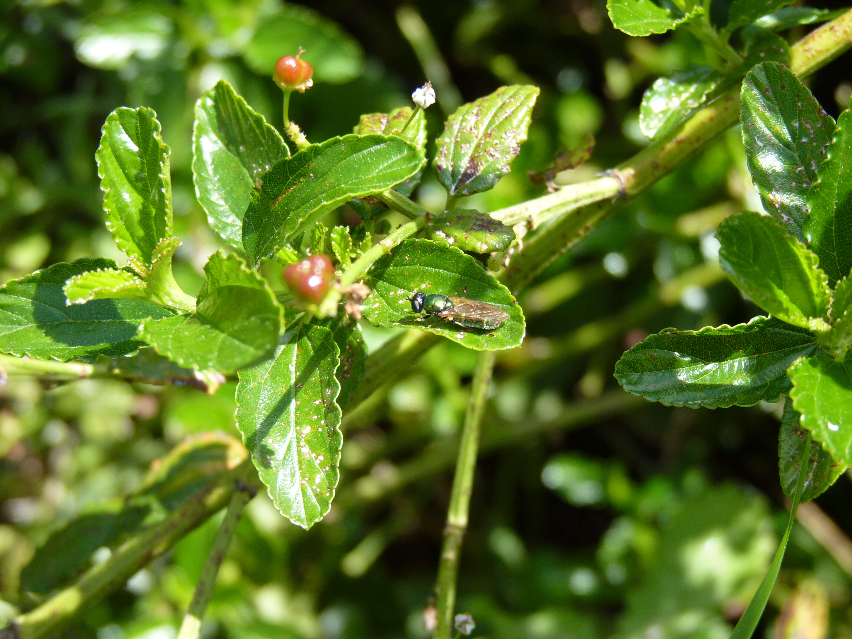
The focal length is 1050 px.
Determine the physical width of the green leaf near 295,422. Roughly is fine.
1 cm.
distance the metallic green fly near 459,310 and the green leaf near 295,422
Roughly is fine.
2 cm.
